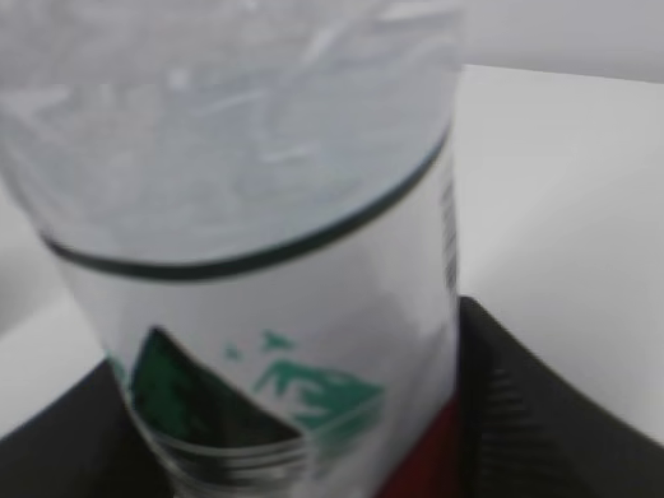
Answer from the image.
Q: How far is point column 659, row 452 from me, looking through this camera?
A: About 2.9 inches.
Q: How far does point column 539, row 473 lie from the point of view of this shot?
A: About 2.8 inches.
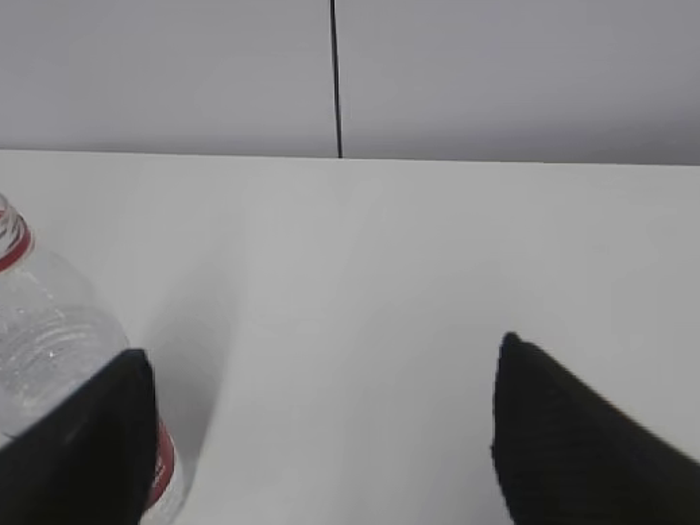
Q: How far is point column 676, row 53 from me, looking through this camera?
A: About 21.3 inches.
Q: How far does point column 43, row 77 lie from the point of view of this shot?
A: About 23.4 inches.
